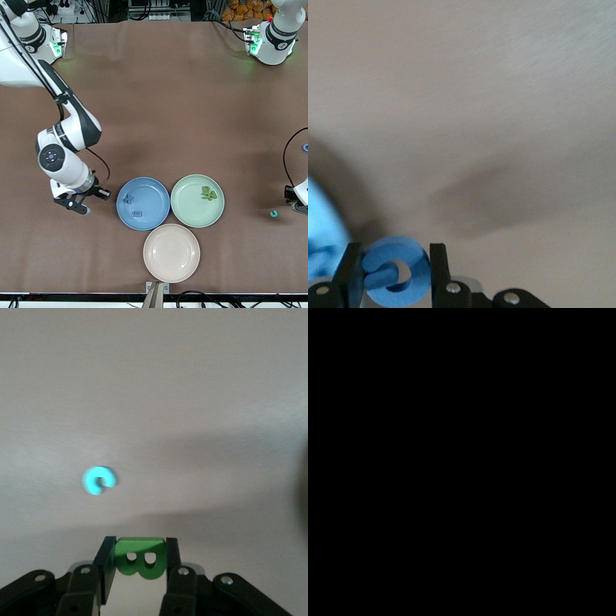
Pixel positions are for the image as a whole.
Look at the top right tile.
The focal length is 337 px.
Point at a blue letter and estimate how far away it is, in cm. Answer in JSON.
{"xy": [393, 273], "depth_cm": 15.3}
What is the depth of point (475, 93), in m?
0.192
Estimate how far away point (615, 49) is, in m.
0.180
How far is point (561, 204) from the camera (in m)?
0.192
